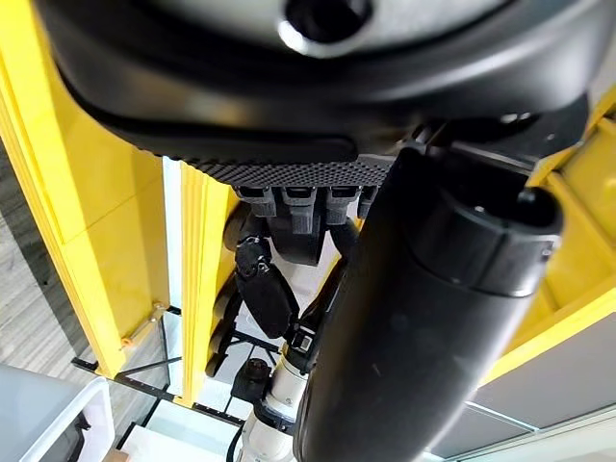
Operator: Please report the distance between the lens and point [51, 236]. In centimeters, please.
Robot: 72.9 centimeters
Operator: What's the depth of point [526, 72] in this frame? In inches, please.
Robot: 1.7 inches
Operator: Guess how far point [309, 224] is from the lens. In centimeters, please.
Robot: 17.2 centimeters
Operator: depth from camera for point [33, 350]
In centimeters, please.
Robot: 103.7 centimeters
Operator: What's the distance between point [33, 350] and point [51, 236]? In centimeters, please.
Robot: 62.8 centimeters
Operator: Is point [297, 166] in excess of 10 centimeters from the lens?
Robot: No
